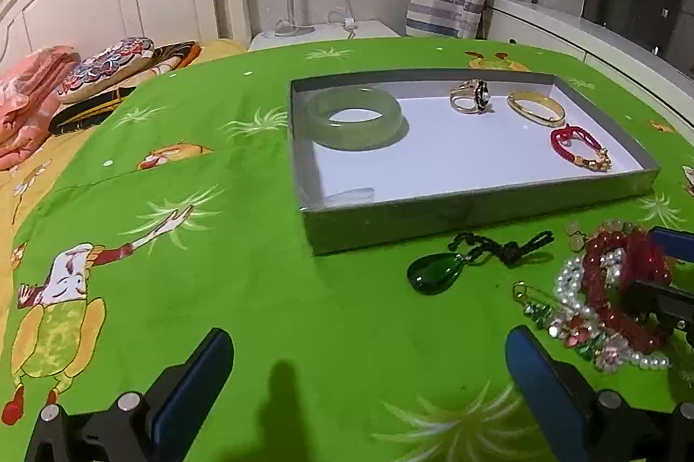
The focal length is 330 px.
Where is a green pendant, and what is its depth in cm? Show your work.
Location: (431, 274)
Opposite edges: (433, 254), (442, 291)
Apparent span = √((442 − 433)² + (291 − 254)²) = 38 px
Actual span ≈ 2.0 cm
Distance = focal length × actual span ÷ apparent span = 330 × 2.0 ÷ 38 = 17.4 cm
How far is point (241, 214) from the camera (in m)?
0.19
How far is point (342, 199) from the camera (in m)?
0.20
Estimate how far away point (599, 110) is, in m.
0.26
